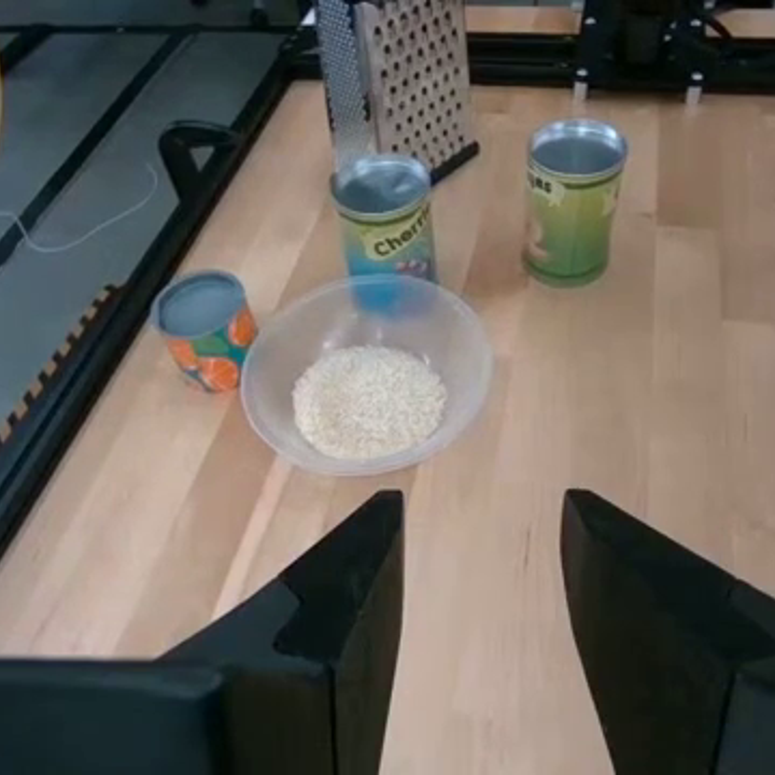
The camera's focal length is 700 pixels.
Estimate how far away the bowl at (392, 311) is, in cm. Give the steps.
True span ≈ 15.8 cm
Edges: (249, 415), (485, 336)
Apparent span = √((485 − 249)² + (415 − 336)²) = 249 px
Distance = focal length × true span ÷ apparent span = 700 × 15.8 ÷ 249 = 44.4 cm
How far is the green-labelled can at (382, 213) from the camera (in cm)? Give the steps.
True span ≈ 8.4 cm
Edges: (378, 155), (386, 271)
Apparent span = √((386 − 378)² + (271 − 155)²) = 116 px
Distance = focal length × true span ÷ apparent span = 700 × 8.4 ÷ 116 = 50.7 cm
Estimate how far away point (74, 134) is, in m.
2.400
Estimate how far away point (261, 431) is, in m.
0.434
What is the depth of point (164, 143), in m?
0.664
